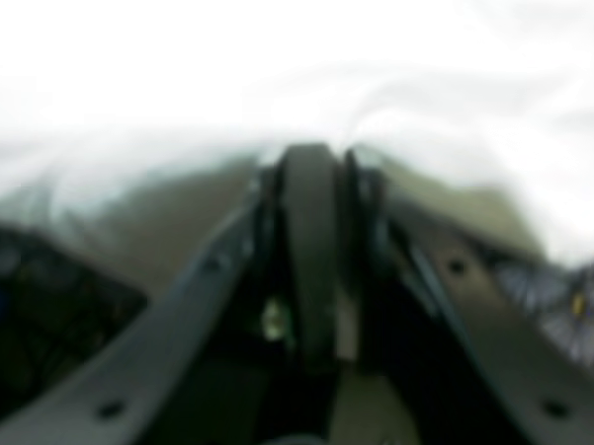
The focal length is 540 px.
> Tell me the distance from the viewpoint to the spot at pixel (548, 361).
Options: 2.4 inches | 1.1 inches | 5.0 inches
2.4 inches
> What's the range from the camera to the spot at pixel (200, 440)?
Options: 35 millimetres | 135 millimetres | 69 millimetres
69 millimetres
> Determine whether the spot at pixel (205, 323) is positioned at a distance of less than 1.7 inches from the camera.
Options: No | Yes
No
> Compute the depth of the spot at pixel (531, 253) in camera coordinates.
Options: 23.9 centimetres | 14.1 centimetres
23.9 centimetres
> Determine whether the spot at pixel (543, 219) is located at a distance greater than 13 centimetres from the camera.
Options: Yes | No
Yes
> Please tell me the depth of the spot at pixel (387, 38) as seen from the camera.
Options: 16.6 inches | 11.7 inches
11.7 inches
